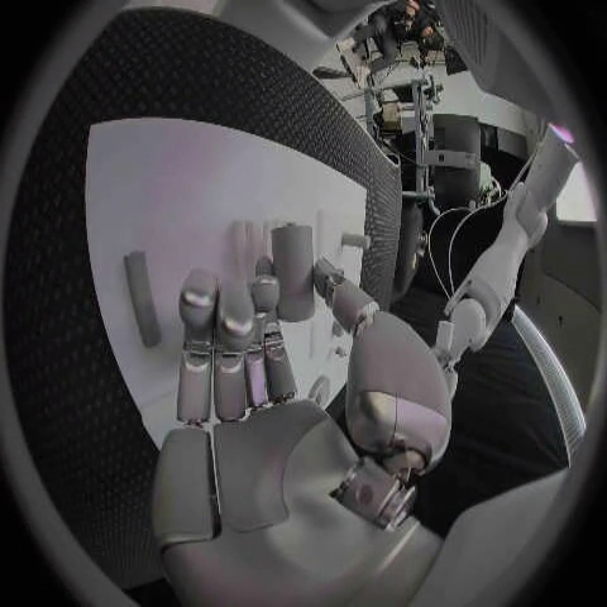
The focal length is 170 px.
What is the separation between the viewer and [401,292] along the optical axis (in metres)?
1.233

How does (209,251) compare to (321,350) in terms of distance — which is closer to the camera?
(209,251)

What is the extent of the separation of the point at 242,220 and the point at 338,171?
17.5 cm

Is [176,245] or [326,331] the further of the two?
[326,331]

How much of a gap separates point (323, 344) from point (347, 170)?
239mm

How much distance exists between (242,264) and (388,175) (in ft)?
1.566

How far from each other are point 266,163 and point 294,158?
0.127 feet

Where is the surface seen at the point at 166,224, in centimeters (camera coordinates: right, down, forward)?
(-9.4, -4.4, 9.2)

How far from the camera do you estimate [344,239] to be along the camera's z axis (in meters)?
0.244

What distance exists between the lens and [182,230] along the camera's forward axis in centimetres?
10.2

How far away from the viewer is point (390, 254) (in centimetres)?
52.3

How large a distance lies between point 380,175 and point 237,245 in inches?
15.38

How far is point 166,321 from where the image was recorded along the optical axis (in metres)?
0.105

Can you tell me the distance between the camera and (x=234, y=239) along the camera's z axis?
0.441 feet

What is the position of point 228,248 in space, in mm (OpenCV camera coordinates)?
(-60, -36, 132)

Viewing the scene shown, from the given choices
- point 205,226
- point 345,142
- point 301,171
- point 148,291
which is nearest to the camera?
point 148,291

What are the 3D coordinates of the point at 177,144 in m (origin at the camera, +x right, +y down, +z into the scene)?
(-0.088, -0.091, 0.082)

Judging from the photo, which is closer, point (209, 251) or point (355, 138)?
point (209, 251)

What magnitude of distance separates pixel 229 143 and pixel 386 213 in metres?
0.444

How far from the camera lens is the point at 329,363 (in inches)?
12.53

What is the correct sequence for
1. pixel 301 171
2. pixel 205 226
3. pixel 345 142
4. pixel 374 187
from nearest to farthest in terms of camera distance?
pixel 205 226
pixel 301 171
pixel 345 142
pixel 374 187

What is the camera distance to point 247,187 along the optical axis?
0.131 meters

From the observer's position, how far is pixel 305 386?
0.269 meters
